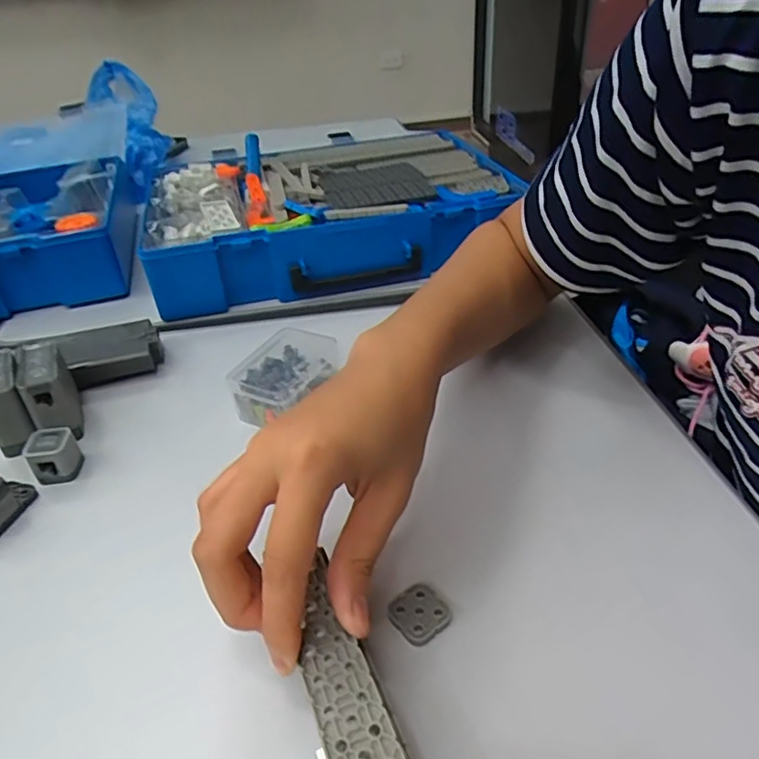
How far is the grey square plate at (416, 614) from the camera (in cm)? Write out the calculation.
Opposite edges: (401, 592), (437, 634)
Physical size ≈ 2.6 cm
Apparent size = √((437 − 401)² + (634 − 592)²) = 55 px
Focal length ≈ 590 px
Depth = focal length × physical size ÷ apparent size = 590 × 2.6 ÷ 55 = 27.9 cm
